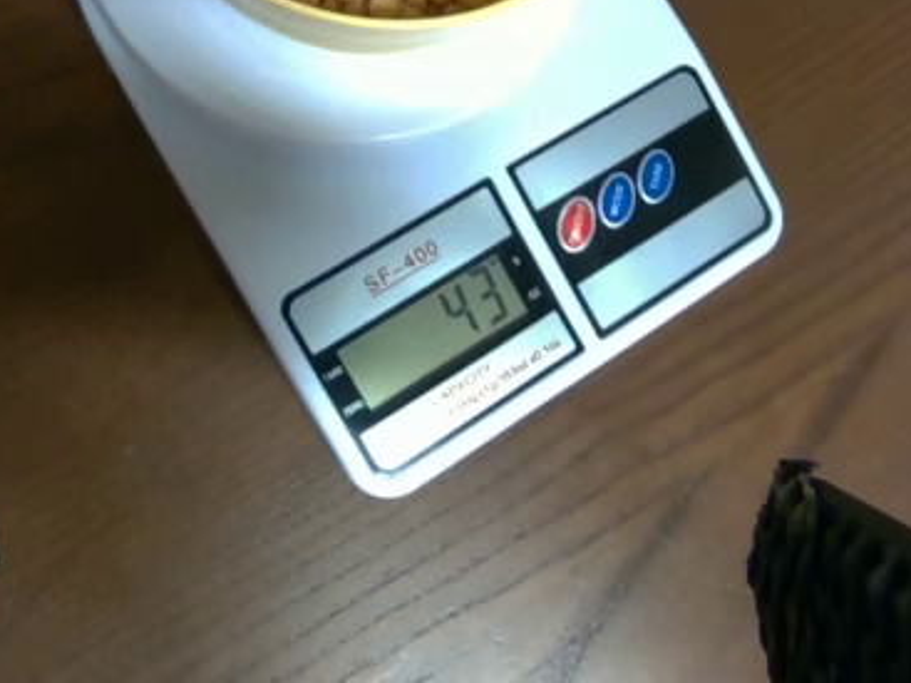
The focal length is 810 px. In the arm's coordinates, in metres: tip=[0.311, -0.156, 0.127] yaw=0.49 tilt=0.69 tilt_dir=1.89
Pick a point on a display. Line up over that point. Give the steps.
Display: pixel (445, 324)
Going straight down, the gripper lands at: (305, 461)
Gap right in the image ≈ 0.035 m
Gap up in the image ≈ 0.037 m
Image right, in the arm's axes = (cos(yaw), sin(yaw)) = (cos(0.49), sin(0.49)) = (0.882, 0.471)
Image up, in the arm's axes = (-sin(yaw), cos(yaw)) = (-0.471, 0.882)
Move = gap right × image right + gap up × image up = 0.035 × (0.882, 0.471) + 0.037 × (-0.471, 0.882) = (0.013, 0.049) m
New position = tip + move = (0.311, -0.156) + (0.013, 0.049) = (0.324, -0.107) m
Length of the move = √(0.013² + 0.049²) = 0.051 m
Lined up before the move (within 0.02 m)? 0.051 ≥ 0.02, so no
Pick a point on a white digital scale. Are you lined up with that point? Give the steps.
White digital scale: pixel (482, 197)
Going straight down, the gripper lands at: (305, 461)
Gap right in the image ≈ 0.046 m
Gap up in the image ≈ 0.071 m
Image right, in the arm's axes = (cos(yaw), sin(yaw)) = (cos(0.49), sin(0.49)) = (0.882, 0.471)
Image up, in the arm's axes = (-sin(yaw), cos(yaw)) = (-0.471, 0.882)
Move = gap right × image right + gap up × image up = 0.046 × (0.882, 0.471) + 0.071 × (-0.471, 0.882) = (0.007, 0.084) m
New position = tip + move = (0.311, -0.156) + (0.007, 0.084) = (0.318, -0.072) m
Length of the move = √(0.007² + 0.084²) = 0.084 m
Lined up (within 0.02 m)? 0.084 ≥ 0.02, so no
